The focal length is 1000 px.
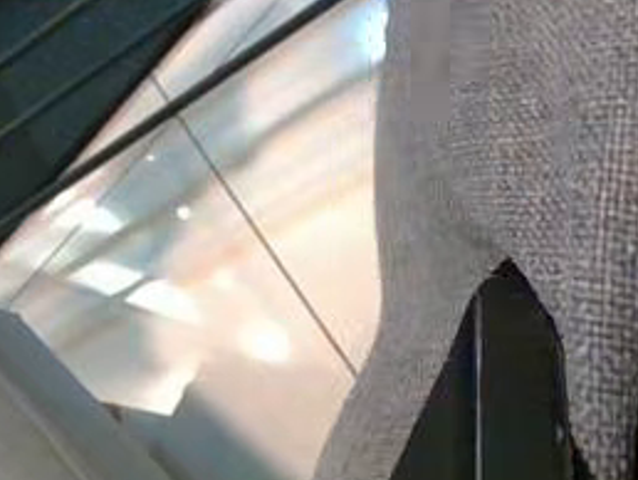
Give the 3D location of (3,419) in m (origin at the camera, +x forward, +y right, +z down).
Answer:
(0.770, -0.219, 0.125)

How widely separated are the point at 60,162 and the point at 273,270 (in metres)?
0.352

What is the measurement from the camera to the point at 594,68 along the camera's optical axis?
0.270ft

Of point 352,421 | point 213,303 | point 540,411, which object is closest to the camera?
point 540,411

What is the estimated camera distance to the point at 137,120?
1.193m

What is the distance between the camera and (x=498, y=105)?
9.2 cm

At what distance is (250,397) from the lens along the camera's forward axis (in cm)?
101.1

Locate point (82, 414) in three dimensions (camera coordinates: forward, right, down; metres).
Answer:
(0.813, -0.175, 0.130)

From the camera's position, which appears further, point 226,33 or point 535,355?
point 226,33

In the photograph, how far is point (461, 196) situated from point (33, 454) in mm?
699

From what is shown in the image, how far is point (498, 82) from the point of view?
0.093m

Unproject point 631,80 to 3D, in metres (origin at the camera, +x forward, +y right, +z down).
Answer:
(0.080, 0.026, -0.013)

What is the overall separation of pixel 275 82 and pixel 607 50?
1039 mm

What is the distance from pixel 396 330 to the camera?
0.113m

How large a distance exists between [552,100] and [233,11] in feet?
3.616

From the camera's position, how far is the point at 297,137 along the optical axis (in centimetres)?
107.2

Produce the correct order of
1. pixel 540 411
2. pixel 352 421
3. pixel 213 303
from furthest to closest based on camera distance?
pixel 213 303
pixel 352 421
pixel 540 411

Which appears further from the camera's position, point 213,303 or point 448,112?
point 213,303

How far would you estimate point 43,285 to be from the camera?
122.8 cm

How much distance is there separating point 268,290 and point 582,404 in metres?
0.957

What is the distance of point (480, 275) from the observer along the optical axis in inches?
3.70

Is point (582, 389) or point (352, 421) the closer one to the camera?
point (582, 389)

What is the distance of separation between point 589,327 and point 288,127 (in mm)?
1015
